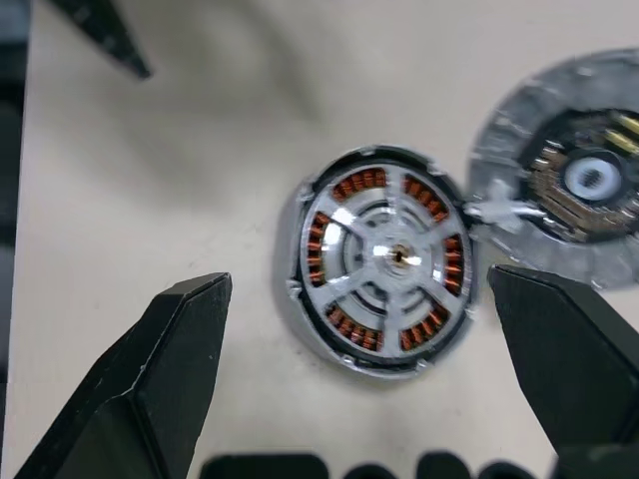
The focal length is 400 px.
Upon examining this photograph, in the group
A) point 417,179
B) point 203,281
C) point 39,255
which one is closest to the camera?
point 203,281

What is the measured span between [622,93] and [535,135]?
0.027m

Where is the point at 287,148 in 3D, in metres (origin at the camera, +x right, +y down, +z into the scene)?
(-0.012, -0.041, 0.172)

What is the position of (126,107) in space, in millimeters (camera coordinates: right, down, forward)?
(-71, -50, 146)

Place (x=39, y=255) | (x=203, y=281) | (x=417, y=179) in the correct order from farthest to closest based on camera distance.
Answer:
1. (x=417, y=179)
2. (x=39, y=255)
3. (x=203, y=281)

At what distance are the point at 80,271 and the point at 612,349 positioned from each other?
15.1 centimetres

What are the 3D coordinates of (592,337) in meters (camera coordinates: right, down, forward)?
(0.047, 0.017, 0.067)

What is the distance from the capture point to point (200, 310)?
8.2 centimetres

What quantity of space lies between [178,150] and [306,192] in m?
0.053

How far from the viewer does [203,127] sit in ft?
0.516

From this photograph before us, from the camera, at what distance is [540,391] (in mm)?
79

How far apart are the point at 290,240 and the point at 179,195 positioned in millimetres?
48

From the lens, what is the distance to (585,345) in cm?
6.8

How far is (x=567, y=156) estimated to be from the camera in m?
0.141

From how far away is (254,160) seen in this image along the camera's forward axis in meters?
0.165

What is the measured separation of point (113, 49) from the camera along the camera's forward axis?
11.5 centimetres

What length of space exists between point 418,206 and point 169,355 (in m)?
0.126

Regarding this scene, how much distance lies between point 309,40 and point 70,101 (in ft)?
0.341

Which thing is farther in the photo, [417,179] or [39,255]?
[417,179]

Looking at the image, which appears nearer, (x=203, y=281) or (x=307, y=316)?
(x=203, y=281)

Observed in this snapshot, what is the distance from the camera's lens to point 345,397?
0.170 metres

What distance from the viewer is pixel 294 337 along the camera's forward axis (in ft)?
0.537

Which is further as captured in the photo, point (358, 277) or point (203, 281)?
point (358, 277)
